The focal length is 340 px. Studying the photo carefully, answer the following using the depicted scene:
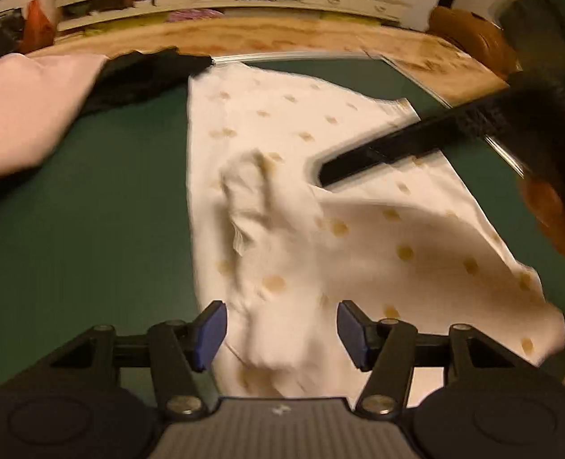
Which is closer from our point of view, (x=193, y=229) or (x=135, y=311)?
(x=135, y=311)

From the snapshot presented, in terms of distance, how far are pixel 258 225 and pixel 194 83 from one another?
0.852 feet

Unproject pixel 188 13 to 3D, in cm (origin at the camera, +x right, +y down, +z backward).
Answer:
(-43.1, -99.7, -126.4)

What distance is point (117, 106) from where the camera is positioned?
1.078ft

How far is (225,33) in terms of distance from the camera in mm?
571

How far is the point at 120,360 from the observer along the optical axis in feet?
0.272

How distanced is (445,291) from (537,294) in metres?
0.104

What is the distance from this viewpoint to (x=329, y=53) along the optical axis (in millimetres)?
521

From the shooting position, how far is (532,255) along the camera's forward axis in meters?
0.286

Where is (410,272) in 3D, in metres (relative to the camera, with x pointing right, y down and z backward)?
(0.094, 0.031, -0.232)

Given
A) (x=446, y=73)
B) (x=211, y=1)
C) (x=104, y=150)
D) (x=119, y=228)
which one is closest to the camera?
(x=119, y=228)

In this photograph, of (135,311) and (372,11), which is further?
(372,11)

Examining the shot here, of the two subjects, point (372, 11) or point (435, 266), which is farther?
point (372, 11)

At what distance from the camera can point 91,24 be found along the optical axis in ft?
4.403

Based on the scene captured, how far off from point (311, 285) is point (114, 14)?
1.899 metres

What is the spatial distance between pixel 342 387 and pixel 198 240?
13.7 centimetres

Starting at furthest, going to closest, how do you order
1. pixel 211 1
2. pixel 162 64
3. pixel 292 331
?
pixel 211 1
pixel 162 64
pixel 292 331

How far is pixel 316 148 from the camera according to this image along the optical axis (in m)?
0.325

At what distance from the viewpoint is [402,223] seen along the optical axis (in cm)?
26.5

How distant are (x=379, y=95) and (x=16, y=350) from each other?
0.502 meters

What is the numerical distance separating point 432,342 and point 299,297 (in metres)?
0.112

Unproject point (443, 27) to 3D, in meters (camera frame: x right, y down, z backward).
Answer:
(0.881, -1.100, -1.421)

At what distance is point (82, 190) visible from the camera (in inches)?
9.71
